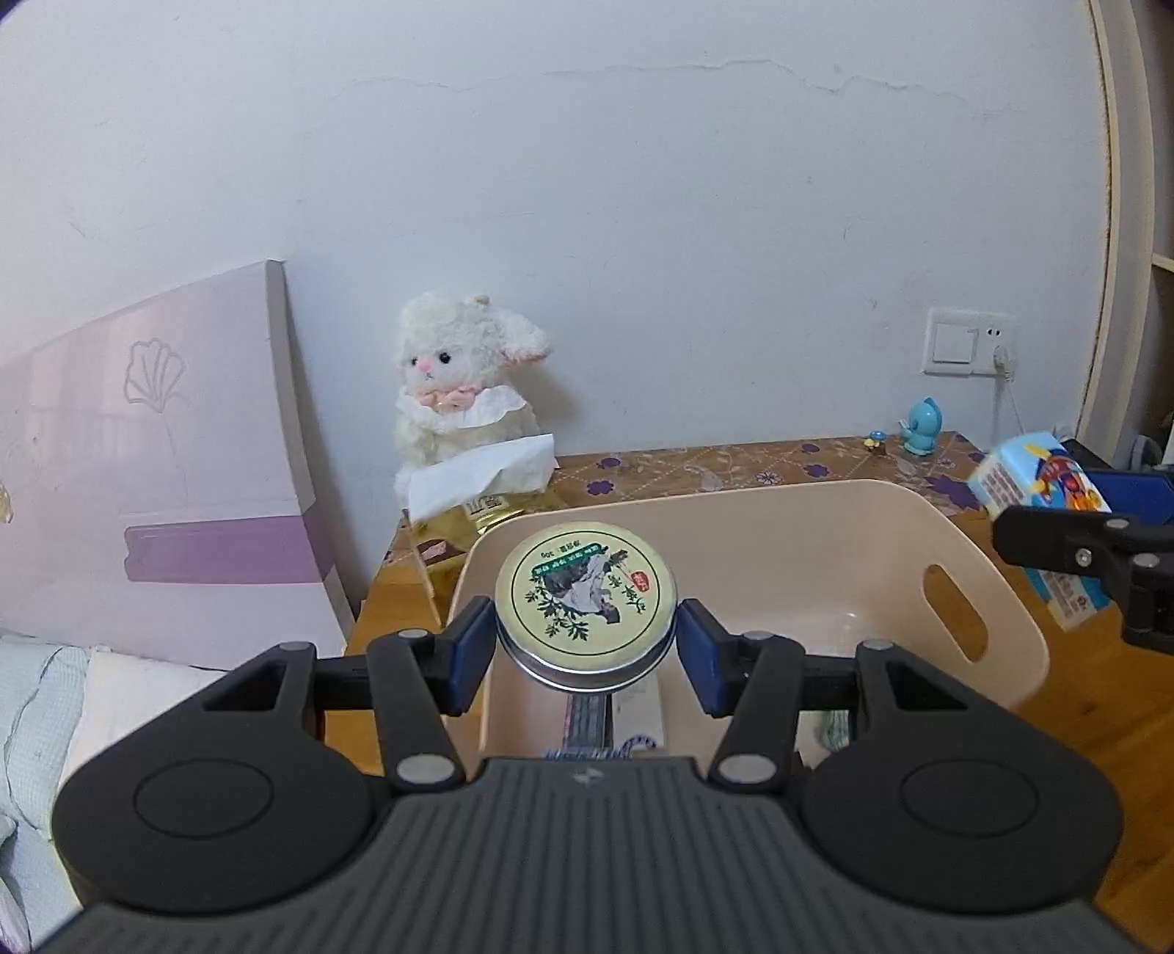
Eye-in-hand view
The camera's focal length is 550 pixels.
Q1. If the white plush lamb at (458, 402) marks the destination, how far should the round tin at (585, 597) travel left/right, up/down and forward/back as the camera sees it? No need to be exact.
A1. left by 12 cm, up by 11 cm, forward by 36 cm

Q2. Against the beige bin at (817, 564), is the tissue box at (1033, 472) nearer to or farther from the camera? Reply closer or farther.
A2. closer

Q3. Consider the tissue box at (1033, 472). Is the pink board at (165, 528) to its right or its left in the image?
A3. left

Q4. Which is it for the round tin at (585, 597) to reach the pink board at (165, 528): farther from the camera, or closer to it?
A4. farther

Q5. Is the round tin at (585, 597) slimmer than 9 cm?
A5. yes

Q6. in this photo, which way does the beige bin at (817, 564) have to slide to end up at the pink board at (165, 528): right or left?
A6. left

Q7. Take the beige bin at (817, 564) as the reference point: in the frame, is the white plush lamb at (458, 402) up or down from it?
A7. up

